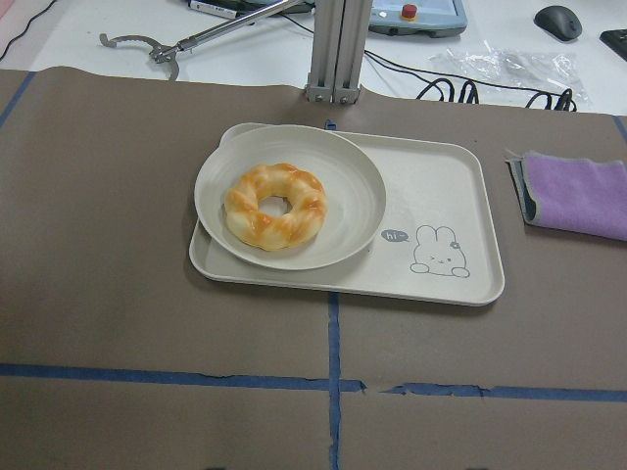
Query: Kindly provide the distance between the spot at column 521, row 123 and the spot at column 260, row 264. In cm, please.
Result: 42.5
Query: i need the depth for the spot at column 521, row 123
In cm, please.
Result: 61.5
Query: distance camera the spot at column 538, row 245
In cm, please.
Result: 48.9
